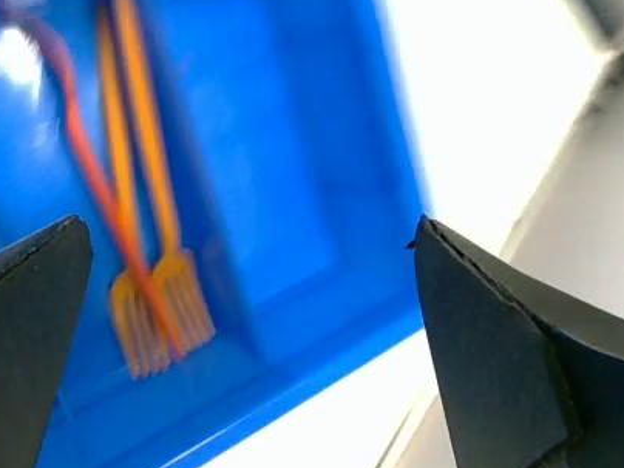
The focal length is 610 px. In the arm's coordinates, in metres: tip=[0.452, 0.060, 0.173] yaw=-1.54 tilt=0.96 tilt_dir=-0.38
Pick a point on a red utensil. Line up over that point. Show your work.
Red utensil: at (78, 139)
Where the gripper would land: (109, 188)
Error right in the picture ≈ -0.013 m
Error up in the picture ≈ 0.021 m
Picture right, in the arm's axes = (cos(yaw), sin(yaw)) = (cos(-1.54), sin(-1.54)) = (0.031, -1.000)
Picture up, in the arm's axes = (-sin(yaw), cos(yaw)) = (1.000, 0.031)
Move = error right * picture right + error up * picture up = -0.013 * (0.031, -1.000) + 0.021 * (1.000, 0.031) = (0.021, 0.014) m
Target = tip + move = (0.452, 0.060) + (0.021, 0.014) = (0.473, 0.074) m
Length of the move = sqrt(0.021^2 + 0.014^2) = 0.025 m
Lined up before the move (within 0.02 m)? 0.025 >= 0.02, so no
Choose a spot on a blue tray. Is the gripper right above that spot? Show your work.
Blue tray: at (291, 78)
Where the gripper would land: (109, 188)
Error right in the picture ≈ 0.096 m
Error up in the picture ≈ 0.055 m
Picture right, in the arm's axes = (cos(yaw), sin(yaw)) = (cos(-1.54), sin(-1.54)) = (0.031, -1.000)
Picture up, in the arm's axes = (-sin(yaw), cos(yaw)) = (1.000, 0.031)
Move = error right * picture right + error up * picture up = 0.096 * (0.031, -1.000) + 0.055 * (1.000, 0.031) = (0.058, -0.094) m
Target = tip + move = (0.452, 0.060) + (0.058, -0.094) = (0.510, -0.034) m
Length of the move = sqrt(0.058^2 + (-0.094)^2) = 0.110 m
Lined up (within 0.02 m)? 0.110 >= 0.02, so no
